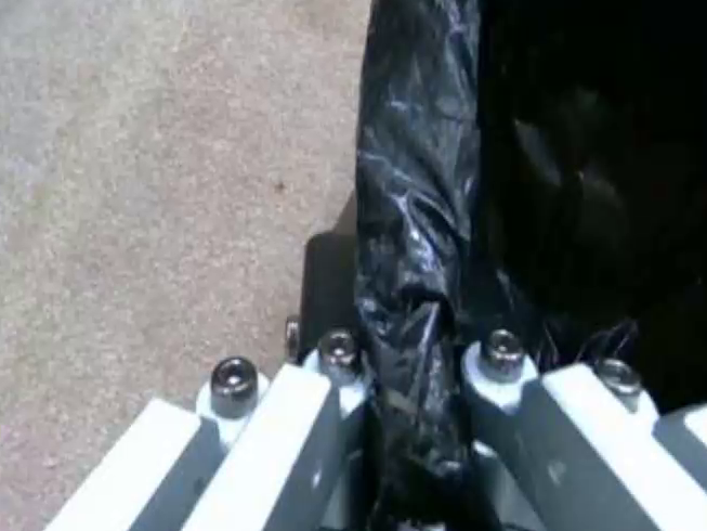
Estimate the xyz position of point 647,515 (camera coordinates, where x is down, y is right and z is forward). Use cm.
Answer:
(2.2, 3.5, 6.5)

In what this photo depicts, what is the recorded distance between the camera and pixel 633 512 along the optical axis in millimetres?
68

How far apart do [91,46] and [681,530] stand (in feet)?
1.32

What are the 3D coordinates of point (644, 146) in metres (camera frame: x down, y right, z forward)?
(-0.036, 0.117, 0.213)

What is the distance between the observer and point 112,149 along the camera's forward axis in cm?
35.2

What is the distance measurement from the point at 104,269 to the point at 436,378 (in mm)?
293

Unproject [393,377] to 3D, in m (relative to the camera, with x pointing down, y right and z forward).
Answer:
(0.016, 0.008, 0.101)

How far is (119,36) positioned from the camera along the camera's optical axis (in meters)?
0.37

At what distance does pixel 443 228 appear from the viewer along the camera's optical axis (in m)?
0.11

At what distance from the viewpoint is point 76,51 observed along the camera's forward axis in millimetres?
362

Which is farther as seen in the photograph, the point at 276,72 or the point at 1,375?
the point at 276,72

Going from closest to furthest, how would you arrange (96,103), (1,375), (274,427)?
(274,427)
(1,375)
(96,103)

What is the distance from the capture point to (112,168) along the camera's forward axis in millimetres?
349

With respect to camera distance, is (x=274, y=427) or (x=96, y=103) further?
(x=96, y=103)

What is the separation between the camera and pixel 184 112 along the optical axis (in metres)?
0.37

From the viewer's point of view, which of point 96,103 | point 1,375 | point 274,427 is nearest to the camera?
point 274,427

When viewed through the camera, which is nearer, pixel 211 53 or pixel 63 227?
pixel 63 227

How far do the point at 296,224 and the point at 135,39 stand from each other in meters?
0.16

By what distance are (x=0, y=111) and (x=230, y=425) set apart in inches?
13.71

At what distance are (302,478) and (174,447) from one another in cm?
1.9

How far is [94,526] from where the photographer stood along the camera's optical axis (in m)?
0.07

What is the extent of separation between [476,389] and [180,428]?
52 millimetres

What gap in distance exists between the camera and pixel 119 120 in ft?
1.17
